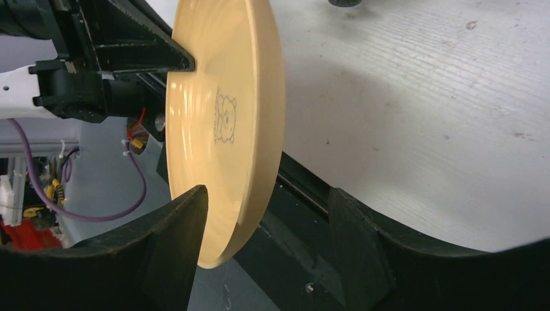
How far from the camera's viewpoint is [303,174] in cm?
31.5

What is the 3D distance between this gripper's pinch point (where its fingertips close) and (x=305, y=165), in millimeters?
166

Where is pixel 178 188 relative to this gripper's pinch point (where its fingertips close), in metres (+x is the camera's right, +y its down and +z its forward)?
(-0.081, 0.011, 0.101)

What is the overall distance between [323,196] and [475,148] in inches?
5.58

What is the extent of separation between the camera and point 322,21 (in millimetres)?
289

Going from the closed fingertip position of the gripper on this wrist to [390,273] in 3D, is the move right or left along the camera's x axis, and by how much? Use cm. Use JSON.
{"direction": "right", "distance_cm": 3.3}

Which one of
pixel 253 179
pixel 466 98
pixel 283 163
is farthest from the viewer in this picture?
pixel 283 163

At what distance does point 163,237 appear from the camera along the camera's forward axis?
0.283 ft

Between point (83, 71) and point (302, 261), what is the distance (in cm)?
28.4

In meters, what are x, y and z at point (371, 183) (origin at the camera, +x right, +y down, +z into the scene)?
(0.093, 0.026, 0.266)

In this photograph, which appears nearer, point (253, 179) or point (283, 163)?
point (253, 179)

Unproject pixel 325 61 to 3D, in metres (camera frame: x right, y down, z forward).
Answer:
(0.054, -0.096, 0.290)

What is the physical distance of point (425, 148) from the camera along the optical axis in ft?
0.777

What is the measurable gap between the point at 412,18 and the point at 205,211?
0.231 meters

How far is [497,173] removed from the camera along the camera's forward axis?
0.681 ft

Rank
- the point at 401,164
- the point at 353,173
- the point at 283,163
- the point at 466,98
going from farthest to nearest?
the point at 283,163 > the point at 353,173 > the point at 401,164 > the point at 466,98

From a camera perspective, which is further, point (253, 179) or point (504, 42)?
point (504, 42)

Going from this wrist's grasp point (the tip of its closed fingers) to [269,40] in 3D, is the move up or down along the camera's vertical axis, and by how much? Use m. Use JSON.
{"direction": "up", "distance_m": 0.063}

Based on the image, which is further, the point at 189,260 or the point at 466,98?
the point at 466,98

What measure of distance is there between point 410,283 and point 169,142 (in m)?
0.246

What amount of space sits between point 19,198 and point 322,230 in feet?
4.510

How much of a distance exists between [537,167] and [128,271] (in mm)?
254

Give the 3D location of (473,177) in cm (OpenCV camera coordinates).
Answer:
(15.6, 1.7, 21.7)

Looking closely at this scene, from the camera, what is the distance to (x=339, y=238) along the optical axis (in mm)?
123

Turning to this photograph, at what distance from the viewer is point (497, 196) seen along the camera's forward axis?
20.8 centimetres

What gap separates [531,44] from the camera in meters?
0.193

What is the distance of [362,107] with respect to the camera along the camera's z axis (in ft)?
0.880
